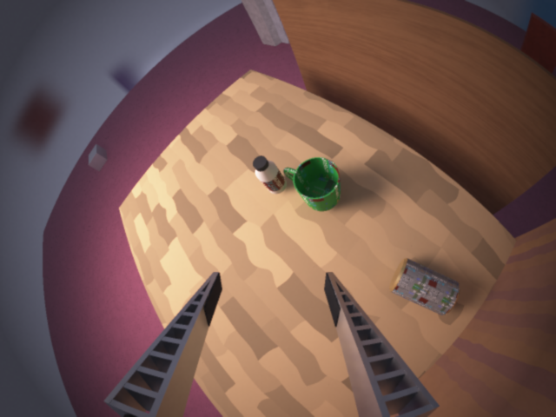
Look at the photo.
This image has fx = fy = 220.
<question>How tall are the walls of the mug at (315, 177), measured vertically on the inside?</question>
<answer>Around 7.4 cm.</answer>
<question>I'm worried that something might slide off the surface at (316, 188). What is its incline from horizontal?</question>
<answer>Around 0 deg.</answer>
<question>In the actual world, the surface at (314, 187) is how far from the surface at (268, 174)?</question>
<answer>Around 11.1 cm.</answer>
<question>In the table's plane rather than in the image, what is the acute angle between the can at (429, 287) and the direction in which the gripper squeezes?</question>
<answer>Around 31 deg.</answer>
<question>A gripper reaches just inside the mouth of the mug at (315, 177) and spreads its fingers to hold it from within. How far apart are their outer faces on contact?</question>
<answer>Around 8.4 cm.</answer>
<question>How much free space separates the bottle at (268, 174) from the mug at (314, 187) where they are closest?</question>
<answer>Around 0.8 cm.</answer>
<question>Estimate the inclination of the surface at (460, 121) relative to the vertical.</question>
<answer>Around 0 deg.</answer>
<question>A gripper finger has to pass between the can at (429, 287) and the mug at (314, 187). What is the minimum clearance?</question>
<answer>Around 17.3 cm.</answer>
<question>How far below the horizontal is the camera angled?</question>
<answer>Around 62 deg.</answer>
